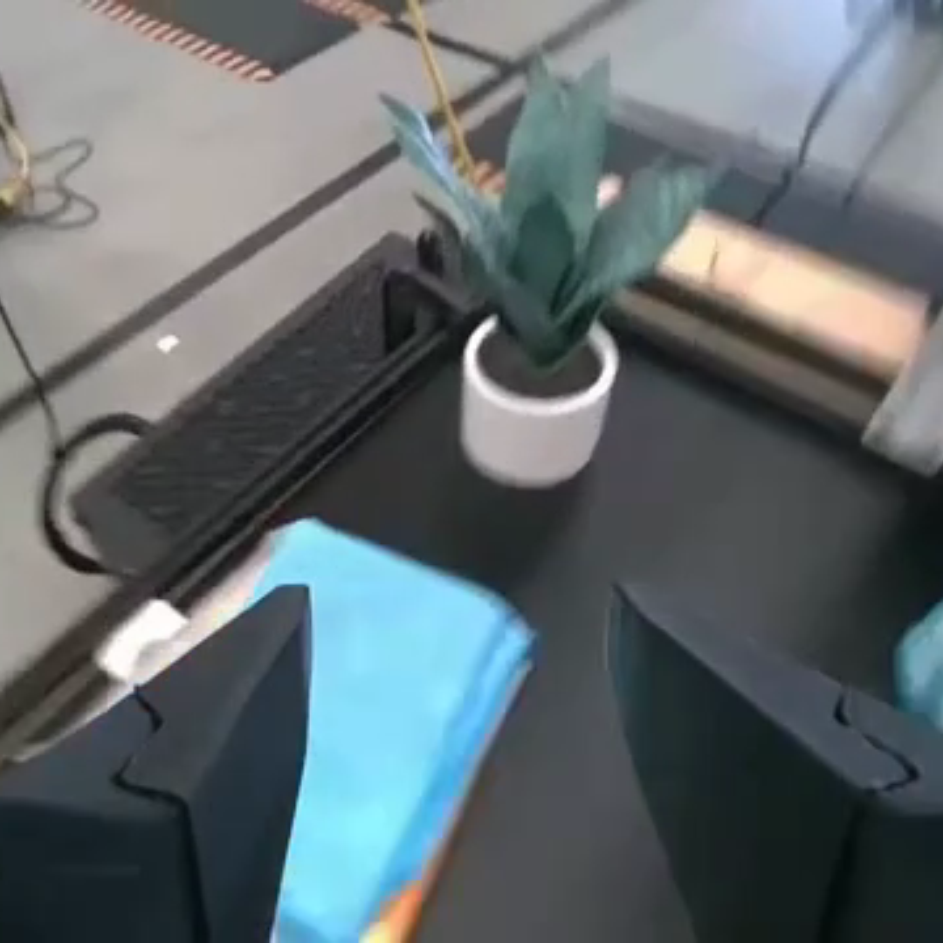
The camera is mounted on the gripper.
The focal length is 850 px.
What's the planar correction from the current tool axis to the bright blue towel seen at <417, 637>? Right: 0.006 m, down: 0.184 m.
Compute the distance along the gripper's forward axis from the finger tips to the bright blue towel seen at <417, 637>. About 0.311 m.
